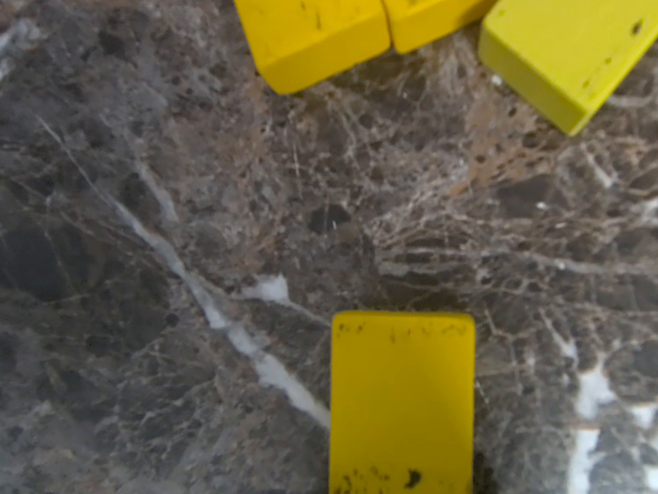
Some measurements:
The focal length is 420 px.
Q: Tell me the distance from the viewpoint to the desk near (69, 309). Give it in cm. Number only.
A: 12.1
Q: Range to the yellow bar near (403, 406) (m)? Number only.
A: 0.081
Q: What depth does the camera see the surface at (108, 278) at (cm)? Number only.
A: 11.9
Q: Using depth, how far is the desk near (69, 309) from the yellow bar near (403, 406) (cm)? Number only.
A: 9.2
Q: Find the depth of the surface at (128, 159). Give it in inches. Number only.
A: 4.7
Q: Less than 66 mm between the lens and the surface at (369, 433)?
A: no
